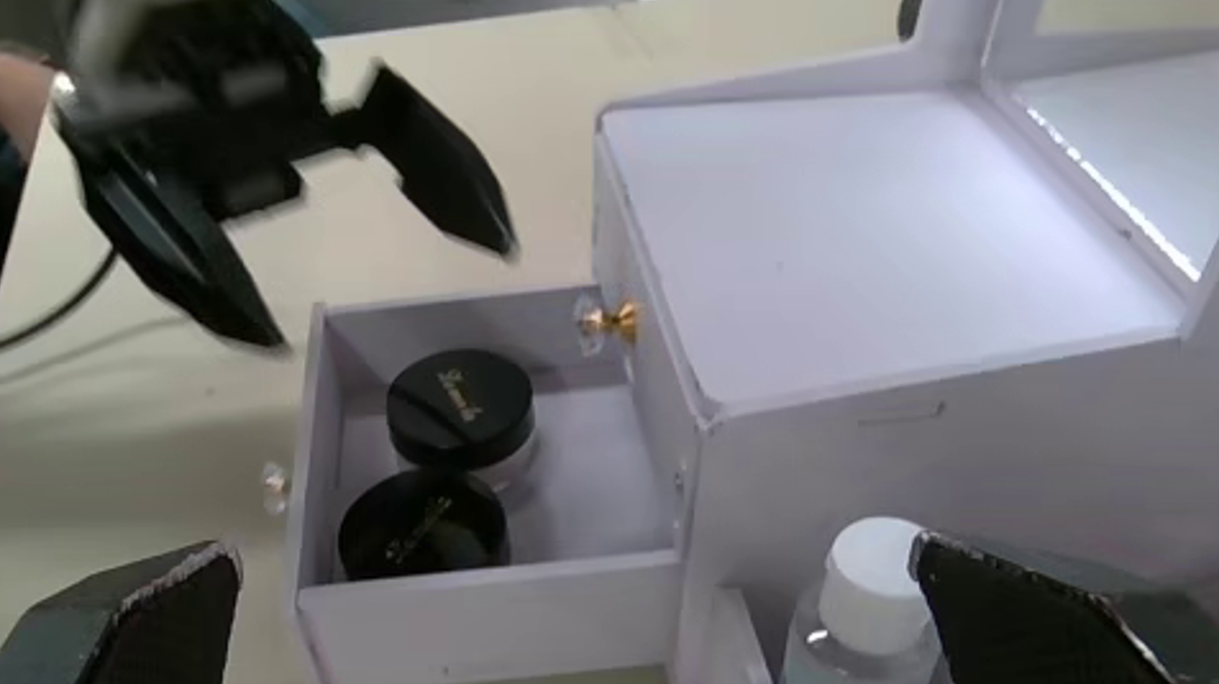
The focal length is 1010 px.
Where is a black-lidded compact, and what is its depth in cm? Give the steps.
Position in the image: (423, 523)
Opposite edges: (342, 529), (505, 514)
Apparent size = sqrt((505 - 342)^2 + (529 - 514)^2) = 164 px
Physical size ≈ 5.2 cm
Depth = focal length * physical size / apparent size = 1010 * 5.2 / 164 = 32.0 cm
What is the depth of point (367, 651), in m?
0.305
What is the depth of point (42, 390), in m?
0.441
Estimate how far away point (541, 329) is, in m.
0.389
